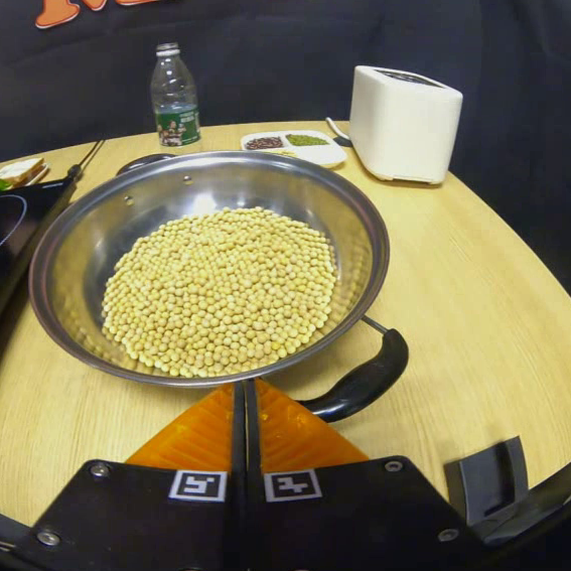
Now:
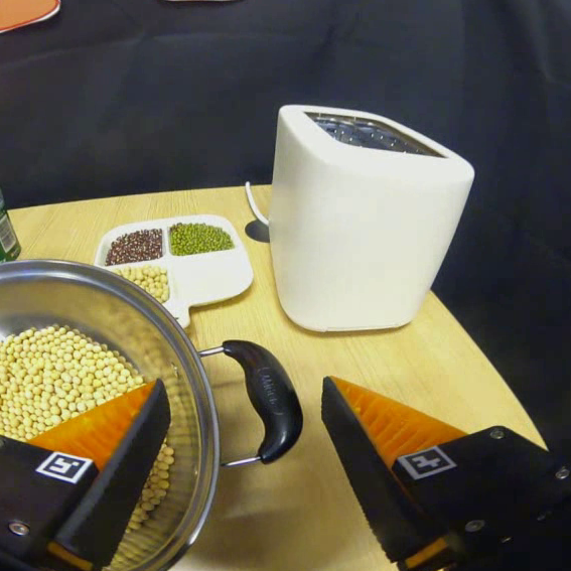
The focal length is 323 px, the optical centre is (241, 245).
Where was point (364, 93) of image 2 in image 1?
[409, 62]
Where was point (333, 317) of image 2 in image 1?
[397, 171]
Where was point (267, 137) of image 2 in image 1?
[342, 86]
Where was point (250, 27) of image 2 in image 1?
[323, 13]
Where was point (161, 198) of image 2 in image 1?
[267, 125]
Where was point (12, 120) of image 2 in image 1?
[144, 70]
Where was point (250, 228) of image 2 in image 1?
[336, 139]
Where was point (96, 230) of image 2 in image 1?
[229, 138]
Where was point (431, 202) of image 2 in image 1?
[437, 107]
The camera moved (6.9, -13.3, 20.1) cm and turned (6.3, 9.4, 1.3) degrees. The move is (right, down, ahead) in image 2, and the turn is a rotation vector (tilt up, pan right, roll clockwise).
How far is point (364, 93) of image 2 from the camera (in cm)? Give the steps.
Match in image 1: (409, 62)
Lens distortion: too large to triangulate
Estimated depth ≈ 51.2 cm
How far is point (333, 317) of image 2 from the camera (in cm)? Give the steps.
Match in image 1: (397, 171)
Lens distortion: too large to triangulate
Estimated depth ≈ 22.9 cm
